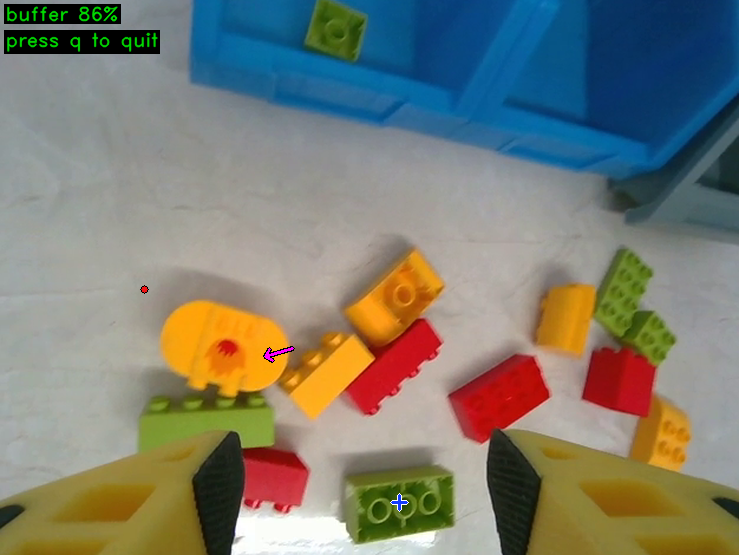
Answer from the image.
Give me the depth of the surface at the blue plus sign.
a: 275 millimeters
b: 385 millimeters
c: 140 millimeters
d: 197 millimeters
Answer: a
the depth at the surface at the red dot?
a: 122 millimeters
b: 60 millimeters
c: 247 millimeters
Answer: c
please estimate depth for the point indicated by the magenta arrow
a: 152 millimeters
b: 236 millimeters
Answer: b
